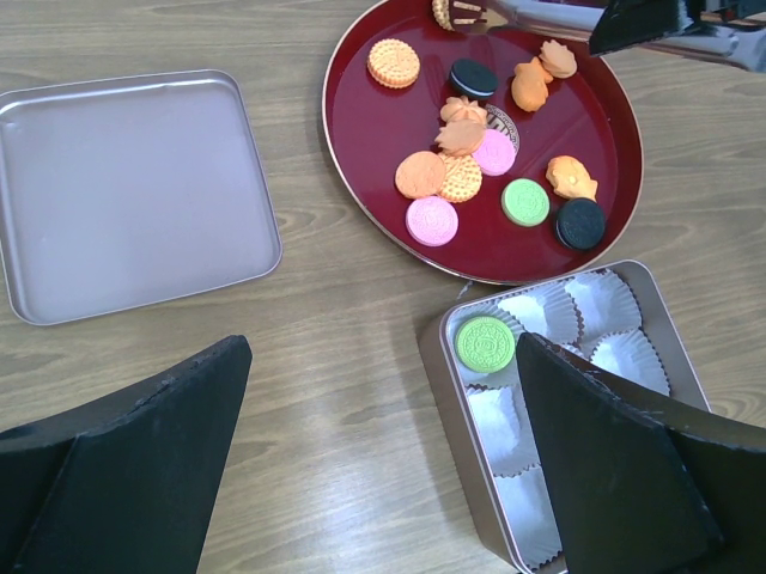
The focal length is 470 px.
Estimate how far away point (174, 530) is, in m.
0.098
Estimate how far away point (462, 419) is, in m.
0.317
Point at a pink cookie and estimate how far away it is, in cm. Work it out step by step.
Location: (432, 215)
Edges: (406, 221), (457, 221)
Size in the image = 457 - 406 = 51 px
True size: about 4.4 cm
Depth = focal length * true size / size in the image = 470 * 4.4 / 51 = 40.5 cm
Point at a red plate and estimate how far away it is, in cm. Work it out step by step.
Location: (376, 124)
Edges: (324, 103), (638, 193)
Size in the image = sqrt((638 - 324)^2 + (193 - 103)^2) = 327 px
True size: about 29.2 cm
Depth = focal length * true size / size in the image = 470 * 29.2 / 327 = 42.0 cm
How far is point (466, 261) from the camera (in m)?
0.389
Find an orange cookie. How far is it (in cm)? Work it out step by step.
Location: (421, 173)
Edges: (395, 181), (446, 168)
Size in the image = sqrt((446 - 395)^2 + (181 - 168)^2) = 53 px
True size: about 4.4 cm
Depth = focal length * true size / size in the image = 470 * 4.4 / 53 = 39.0 cm
